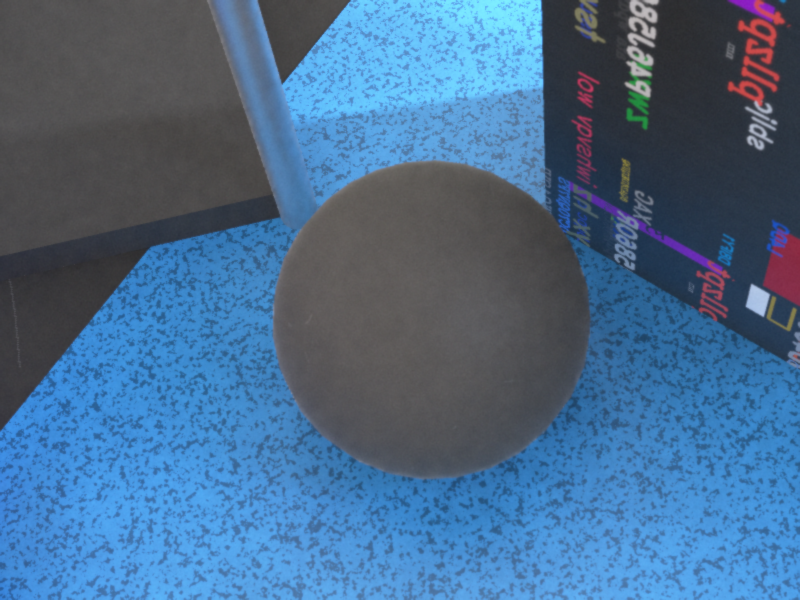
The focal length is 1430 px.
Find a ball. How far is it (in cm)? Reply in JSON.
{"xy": [431, 319], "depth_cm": 26.8}
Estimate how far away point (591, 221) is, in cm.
33.2
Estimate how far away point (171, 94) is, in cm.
36.4
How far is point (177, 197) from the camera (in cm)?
35.0
